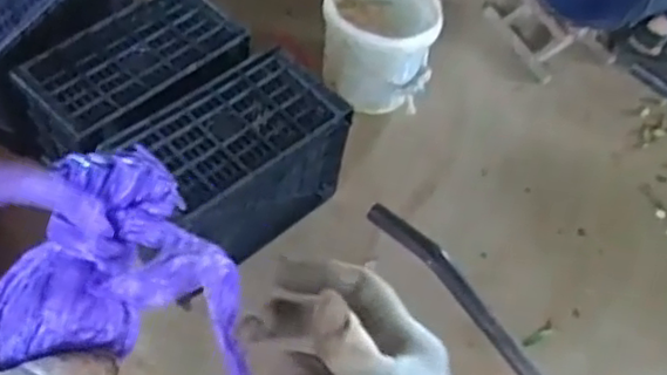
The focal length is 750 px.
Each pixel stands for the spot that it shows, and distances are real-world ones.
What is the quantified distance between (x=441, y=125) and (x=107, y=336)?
1544 mm

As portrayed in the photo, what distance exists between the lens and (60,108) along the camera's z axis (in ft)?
4.447

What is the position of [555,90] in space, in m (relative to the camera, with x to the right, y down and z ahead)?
(0.575, -0.253, 1.985)

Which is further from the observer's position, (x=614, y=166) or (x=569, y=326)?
(x=614, y=166)

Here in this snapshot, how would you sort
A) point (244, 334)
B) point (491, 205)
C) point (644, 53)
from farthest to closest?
point (644, 53)
point (491, 205)
point (244, 334)

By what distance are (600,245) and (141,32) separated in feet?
3.604

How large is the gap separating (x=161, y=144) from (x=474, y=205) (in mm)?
788

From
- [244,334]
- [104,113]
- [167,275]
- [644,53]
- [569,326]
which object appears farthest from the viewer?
[644,53]

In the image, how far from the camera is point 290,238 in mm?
1604

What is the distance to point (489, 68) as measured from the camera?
6.514 ft

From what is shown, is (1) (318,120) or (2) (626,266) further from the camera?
(2) (626,266)

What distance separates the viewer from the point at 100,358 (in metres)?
0.346

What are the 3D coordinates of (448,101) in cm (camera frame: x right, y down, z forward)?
(28.3, -21.5, 187.6)

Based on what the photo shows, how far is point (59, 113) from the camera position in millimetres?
1352

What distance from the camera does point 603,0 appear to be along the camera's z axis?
73.63 inches

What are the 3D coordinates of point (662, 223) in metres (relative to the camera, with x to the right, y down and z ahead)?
(0.761, 0.082, 1.786)

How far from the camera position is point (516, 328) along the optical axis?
1.611 m

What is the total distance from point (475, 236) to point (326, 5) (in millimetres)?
626

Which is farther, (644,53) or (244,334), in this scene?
(644,53)

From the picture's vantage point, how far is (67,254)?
334 mm

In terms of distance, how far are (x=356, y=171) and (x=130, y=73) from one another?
54.6 cm

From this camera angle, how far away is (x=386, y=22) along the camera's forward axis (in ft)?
5.837

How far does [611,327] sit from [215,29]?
1.005 metres
